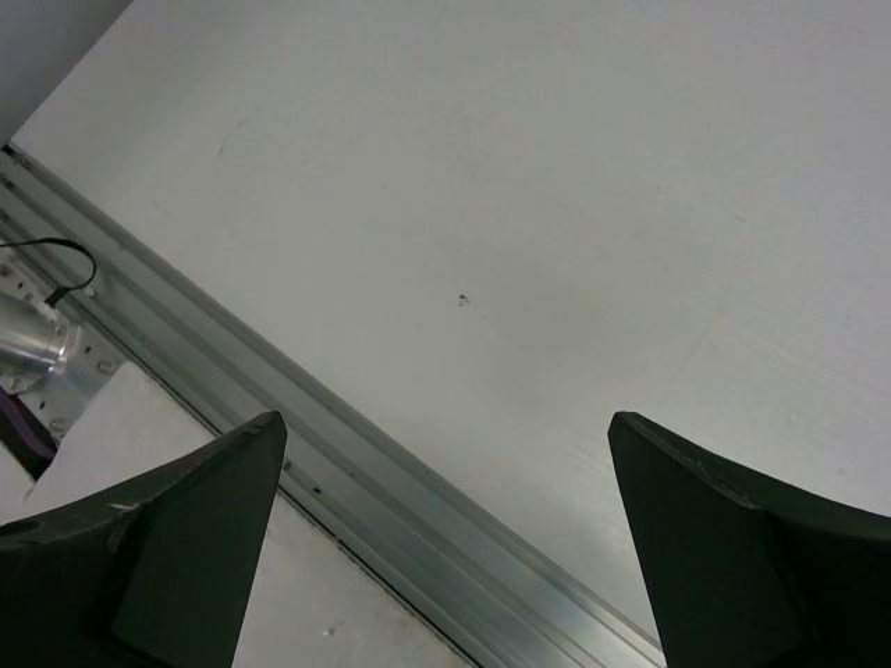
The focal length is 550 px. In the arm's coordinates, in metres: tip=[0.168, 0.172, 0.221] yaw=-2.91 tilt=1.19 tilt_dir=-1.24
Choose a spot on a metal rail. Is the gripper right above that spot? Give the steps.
Metal rail: at (347, 515)
Where the gripper would land: (532, 484)
Offset right in the image ≈ -0.134 m
Offset up in the image ≈ -0.018 m
Image right, in the arm's axes = (cos(yaw), sin(yaw)) = (cos(-2.91), sin(-2.91)) = (-0.973, -0.230)
Image up, in the arm's axes = (-sin(yaw), cos(yaw)) = (0.230, -0.973)
Move = offset right * image right + offset up * image up = -0.134 * (-0.973, -0.230) + (-0.018) * (0.230, -0.973) = (0.126, 0.048) m
Target = tip + move = (0.168, 0.172) + (0.126, 0.048) = (0.294, 0.220) m
Length of the move = sqrt(0.126^2 + 0.048^2) = 0.135 m
Lined up (within 0.02 m)? 0.135 >= 0.02, so no
